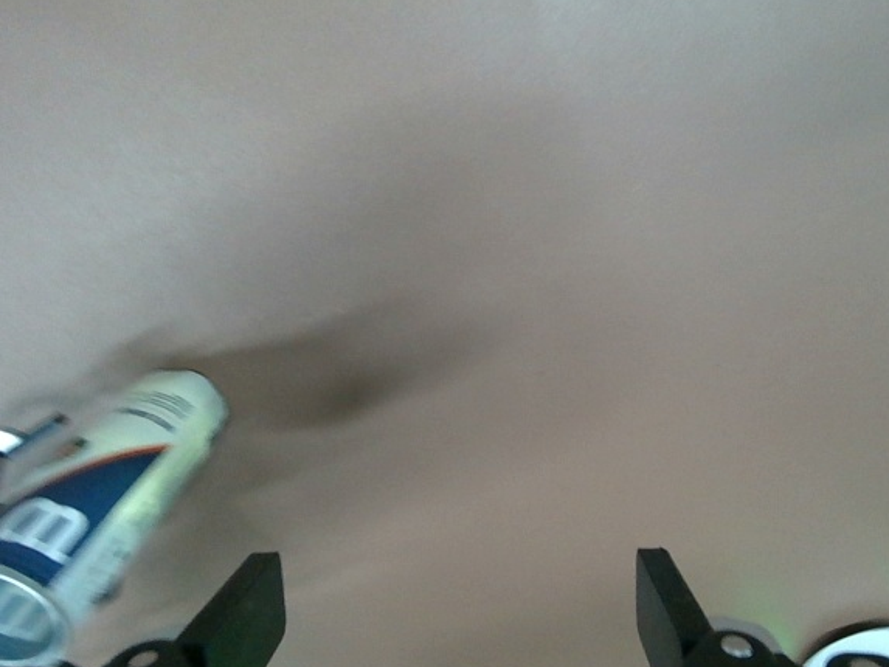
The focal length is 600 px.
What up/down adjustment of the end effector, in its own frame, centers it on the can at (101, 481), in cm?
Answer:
4.3 cm down
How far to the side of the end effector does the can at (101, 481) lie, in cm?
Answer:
22.1 cm to the left
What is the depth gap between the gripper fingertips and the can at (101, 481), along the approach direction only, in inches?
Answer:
7.2 in
